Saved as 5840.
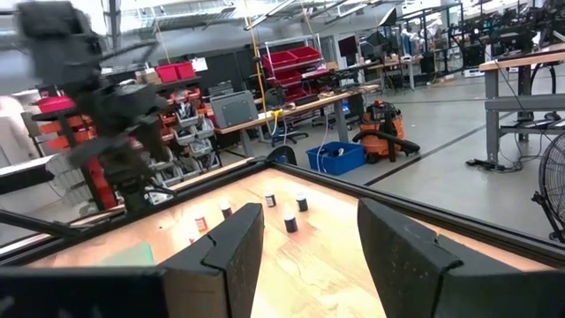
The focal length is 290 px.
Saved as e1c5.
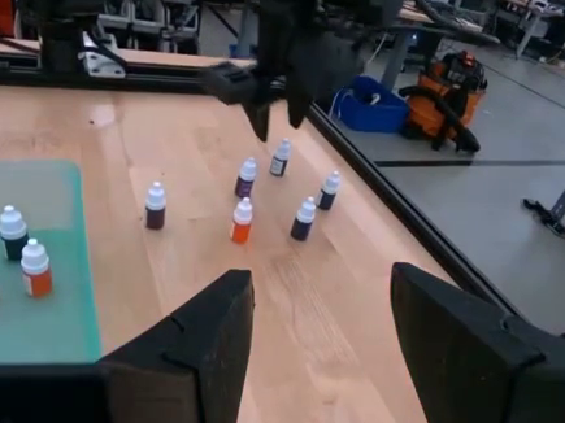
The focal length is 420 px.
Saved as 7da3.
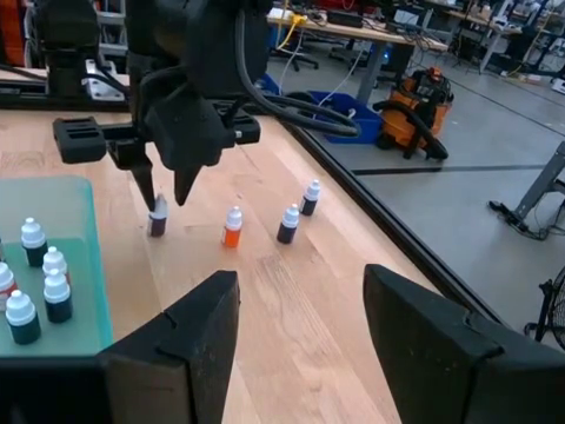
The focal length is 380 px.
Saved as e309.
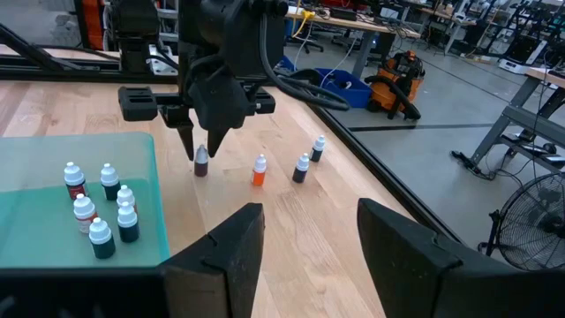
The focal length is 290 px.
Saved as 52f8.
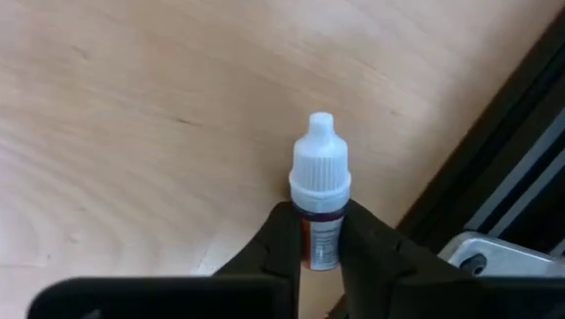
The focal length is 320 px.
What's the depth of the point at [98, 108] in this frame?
approx. 0.08 m
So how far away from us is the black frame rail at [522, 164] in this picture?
approx. 0.10 m
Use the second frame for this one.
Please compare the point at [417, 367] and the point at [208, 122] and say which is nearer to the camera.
the point at [417, 367]
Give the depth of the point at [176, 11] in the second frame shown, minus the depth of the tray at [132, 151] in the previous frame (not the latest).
1.76 m
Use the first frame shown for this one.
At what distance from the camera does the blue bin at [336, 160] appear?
approx. 2.80 m
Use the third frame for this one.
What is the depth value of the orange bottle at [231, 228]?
approx. 0.40 m
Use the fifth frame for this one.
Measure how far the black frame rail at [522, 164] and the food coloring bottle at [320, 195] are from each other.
approx. 0.07 m
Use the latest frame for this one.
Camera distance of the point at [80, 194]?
approx. 0.08 m
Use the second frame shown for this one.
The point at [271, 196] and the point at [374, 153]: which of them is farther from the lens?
the point at [374, 153]
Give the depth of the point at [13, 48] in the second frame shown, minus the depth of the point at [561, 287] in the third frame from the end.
-0.75 m
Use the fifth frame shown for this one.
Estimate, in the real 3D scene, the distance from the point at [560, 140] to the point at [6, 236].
approx. 0.16 m
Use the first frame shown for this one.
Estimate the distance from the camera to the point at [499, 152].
approx. 2.46 m
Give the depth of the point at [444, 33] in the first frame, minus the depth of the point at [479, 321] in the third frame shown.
5.14 m
